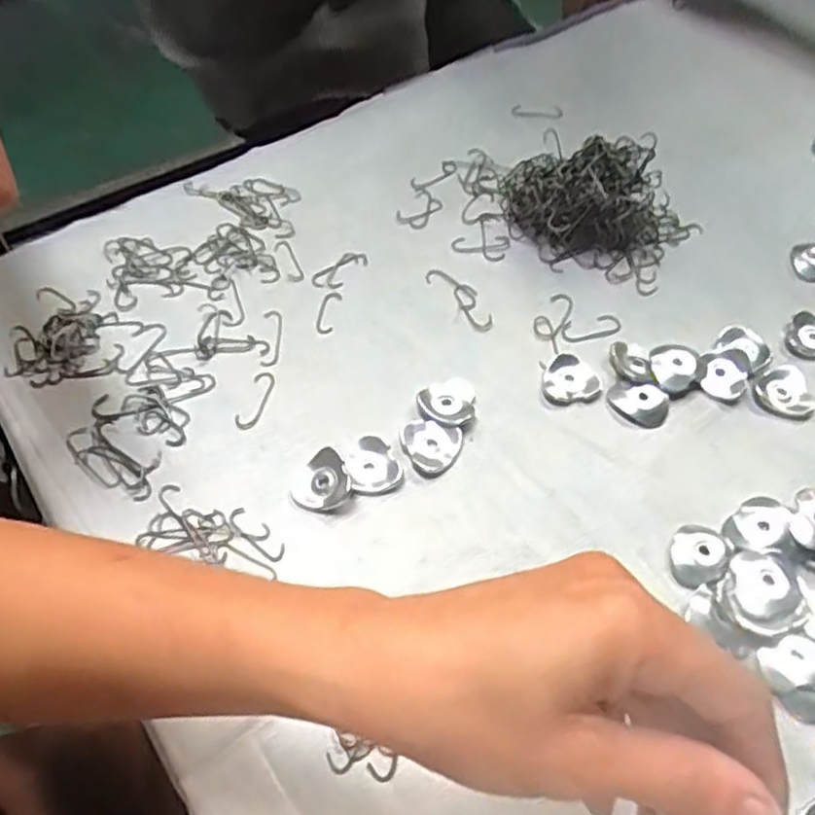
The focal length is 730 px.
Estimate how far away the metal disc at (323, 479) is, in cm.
41.3
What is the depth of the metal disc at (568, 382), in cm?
45.9
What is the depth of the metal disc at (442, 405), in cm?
44.8
